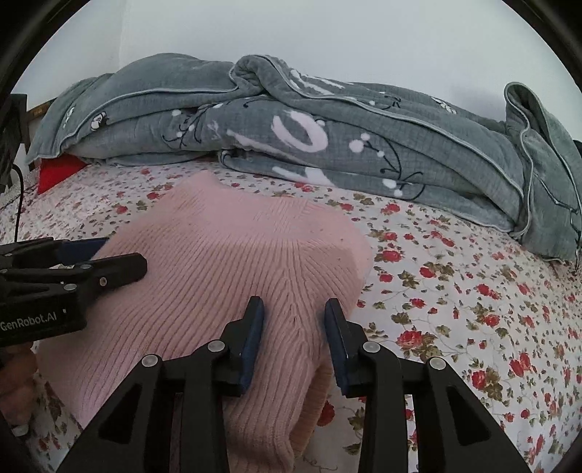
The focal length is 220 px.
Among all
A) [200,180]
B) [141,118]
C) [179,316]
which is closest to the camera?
[179,316]

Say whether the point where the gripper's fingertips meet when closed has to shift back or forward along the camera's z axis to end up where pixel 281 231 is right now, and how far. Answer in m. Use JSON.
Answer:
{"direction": "forward", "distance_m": 0.046}

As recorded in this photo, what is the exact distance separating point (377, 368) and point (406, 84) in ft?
2.343

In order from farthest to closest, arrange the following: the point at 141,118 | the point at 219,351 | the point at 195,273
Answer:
the point at 141,118, the point at 195,273, the point at 219,351

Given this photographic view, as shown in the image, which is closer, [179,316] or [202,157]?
[179,316]

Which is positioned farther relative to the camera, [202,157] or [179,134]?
[202,157]

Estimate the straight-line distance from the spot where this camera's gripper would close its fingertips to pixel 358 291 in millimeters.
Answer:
42

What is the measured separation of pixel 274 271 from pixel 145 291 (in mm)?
84

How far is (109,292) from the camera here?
10.6 centimetres

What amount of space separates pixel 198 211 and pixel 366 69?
63.1 cm

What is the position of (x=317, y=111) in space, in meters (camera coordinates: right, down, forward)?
(0.037, -0.225, 0.322)

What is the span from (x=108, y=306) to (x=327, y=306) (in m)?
0.131

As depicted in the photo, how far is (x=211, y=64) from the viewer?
0.371 m

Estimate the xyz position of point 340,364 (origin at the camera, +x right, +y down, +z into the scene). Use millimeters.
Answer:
(17, 43, 75)

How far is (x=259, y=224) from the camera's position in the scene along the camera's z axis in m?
0.182

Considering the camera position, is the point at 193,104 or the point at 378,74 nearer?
the point at 193,104

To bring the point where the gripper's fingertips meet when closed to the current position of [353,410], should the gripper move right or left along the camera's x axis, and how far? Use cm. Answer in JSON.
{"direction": "right", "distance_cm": 3.2}

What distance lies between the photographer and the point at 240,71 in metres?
0.341

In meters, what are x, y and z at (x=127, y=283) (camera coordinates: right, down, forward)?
(-0.108, 0.023, 0.114)

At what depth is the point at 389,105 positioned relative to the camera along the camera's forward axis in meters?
0.319

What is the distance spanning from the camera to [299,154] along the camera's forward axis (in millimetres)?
336

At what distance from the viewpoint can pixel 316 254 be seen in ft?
0.501

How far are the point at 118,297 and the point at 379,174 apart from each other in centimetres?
36.5

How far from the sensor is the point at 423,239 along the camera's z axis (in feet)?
0.831

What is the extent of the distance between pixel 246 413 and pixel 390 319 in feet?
0.422

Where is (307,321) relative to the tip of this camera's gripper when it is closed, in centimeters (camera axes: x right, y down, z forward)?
(0.5, 0.1, -1.8)

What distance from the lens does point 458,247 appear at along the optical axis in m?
0.247
